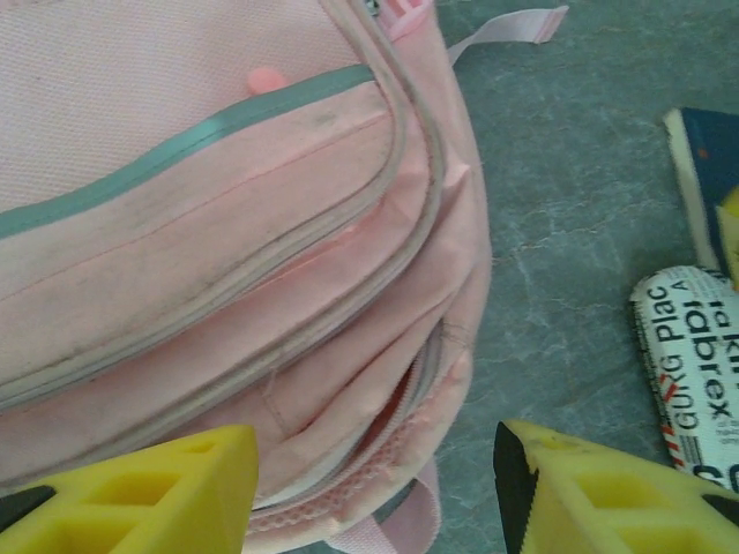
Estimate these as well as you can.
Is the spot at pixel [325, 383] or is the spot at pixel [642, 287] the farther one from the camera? the spot at pixel [642, 287]
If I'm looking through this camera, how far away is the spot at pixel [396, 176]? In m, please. roughly 0.197 m
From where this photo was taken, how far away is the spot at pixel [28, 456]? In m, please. roughly 0.141 m
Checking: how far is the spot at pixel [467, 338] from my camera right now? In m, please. roughly 0.185 m
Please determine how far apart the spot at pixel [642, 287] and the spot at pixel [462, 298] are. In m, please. roughly 0.143 m
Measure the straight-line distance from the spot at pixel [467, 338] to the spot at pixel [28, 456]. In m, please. roughly 0.157 m
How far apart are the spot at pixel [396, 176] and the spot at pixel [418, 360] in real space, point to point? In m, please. roughly 0.080 m
